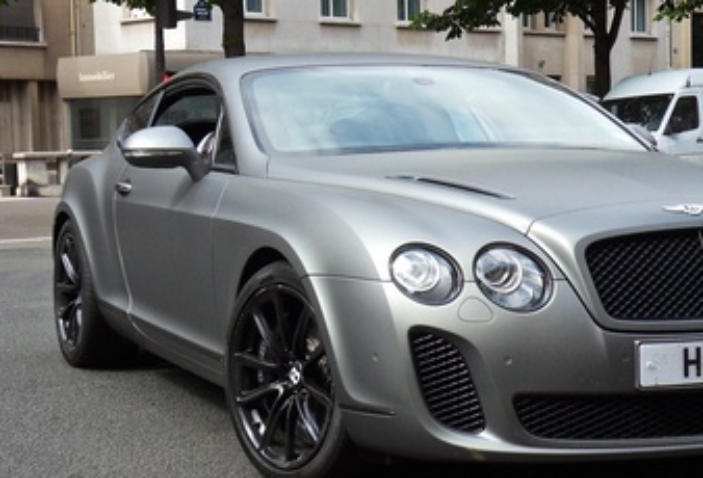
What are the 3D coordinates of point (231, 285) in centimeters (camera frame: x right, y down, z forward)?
(-41, 16, 528)

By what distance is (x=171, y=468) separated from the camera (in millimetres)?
5225

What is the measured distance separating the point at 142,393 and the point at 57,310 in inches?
47.9

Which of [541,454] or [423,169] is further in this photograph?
[423,169]

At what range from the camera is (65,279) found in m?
7.64

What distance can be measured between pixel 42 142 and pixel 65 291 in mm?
31921

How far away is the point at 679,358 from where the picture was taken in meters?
4.22

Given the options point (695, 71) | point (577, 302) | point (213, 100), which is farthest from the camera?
point (695, 71)

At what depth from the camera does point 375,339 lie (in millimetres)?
4349

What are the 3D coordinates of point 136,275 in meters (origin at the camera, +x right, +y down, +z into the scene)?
(-0.89, 0.15, 6.43)

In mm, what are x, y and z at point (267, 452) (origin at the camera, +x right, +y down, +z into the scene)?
(-266, 678, 4932)

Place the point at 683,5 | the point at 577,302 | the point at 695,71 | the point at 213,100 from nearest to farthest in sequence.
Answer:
the point at 577,302, the point at 213,100, the point at 695,71, the point at 683,5

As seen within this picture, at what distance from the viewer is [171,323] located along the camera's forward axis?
234 inches

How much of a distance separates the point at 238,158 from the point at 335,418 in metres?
1.37

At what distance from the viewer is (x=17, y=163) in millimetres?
32922

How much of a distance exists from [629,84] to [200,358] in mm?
21939

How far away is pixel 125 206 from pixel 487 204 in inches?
98.0

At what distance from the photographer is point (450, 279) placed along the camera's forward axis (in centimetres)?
427

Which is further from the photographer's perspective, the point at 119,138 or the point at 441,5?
the point at 441,5

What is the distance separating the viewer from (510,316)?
4.20 metres

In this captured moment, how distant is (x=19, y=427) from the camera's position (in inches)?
238

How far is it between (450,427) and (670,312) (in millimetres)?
695

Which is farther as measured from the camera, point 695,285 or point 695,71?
point 695,71
